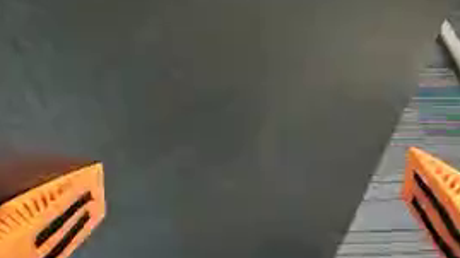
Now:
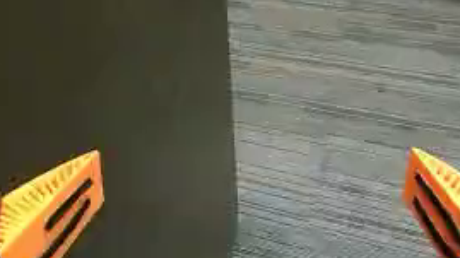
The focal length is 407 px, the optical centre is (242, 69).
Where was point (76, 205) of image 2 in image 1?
on the gripper
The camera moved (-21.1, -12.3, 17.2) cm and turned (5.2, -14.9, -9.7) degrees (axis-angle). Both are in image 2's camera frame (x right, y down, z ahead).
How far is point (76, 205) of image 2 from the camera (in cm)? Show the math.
In image 1: it moves with the camera, so can't triangulate
Estimated depth ≈ 17.1 cm
